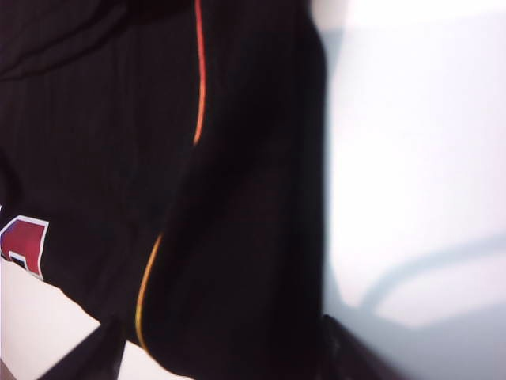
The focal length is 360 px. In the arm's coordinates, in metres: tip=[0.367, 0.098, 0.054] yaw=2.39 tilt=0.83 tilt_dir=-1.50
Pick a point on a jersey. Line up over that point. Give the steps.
Jersey: at (162, 122)
Going straight down, the gripper lands at: (259, 313)
Offset right in the image ≈ -0.061 m
Offset up in the image ≈ 0.062 m
Image right, in the arm's axes = (cos(yaw), sin(yaw)) = (cos(2.39), sin(2.39)) = (-0.731, 0.683)
Image up, in the arm's axes = (-sin(yaw), cos(yaw)) = (-0.683, -0.731)
Move = offset right × image right + offset up × image up = -0.061 × (-0.731, 0.683) + 0.062 × (-0.683, -0.731) = (0.002, -0.087) m
Target = tip + move = (0.367, 0.098) + (0.002, -0.087) = (0.369, 0.011) m
Distance to move = √(0.002² + (-0.087)²) = 0.087 m
Lined up before moving (within 0.02 m)? 0.087 ≥ 0.02, so no
